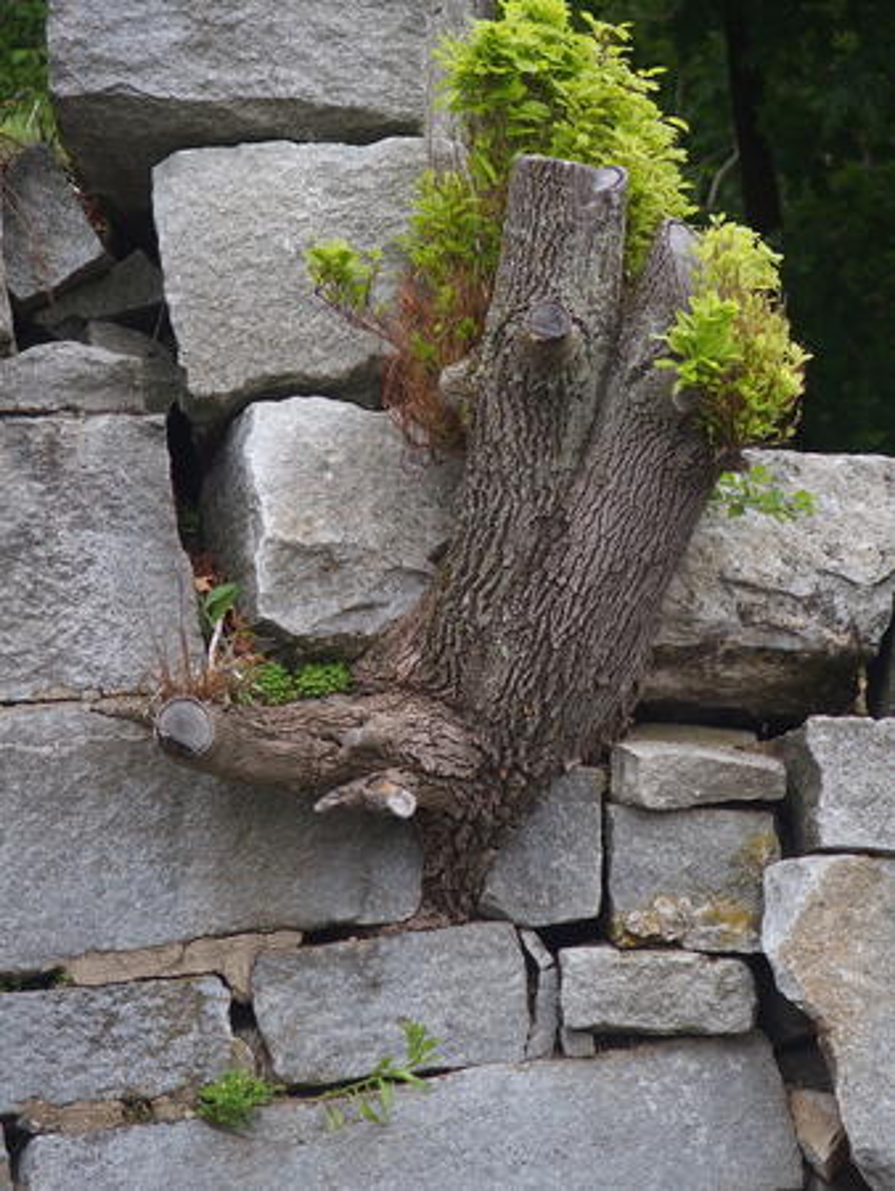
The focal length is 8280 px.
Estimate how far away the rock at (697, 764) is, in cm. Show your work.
Endpoints: (610, 768), (785, 768)
True span ≈ 27.7 cm
Apparent span = 785 − 610 = 175 px
Depth = focal length × true span / apparent span = 8280 × 27.7 / 175 = 1310.6 cm
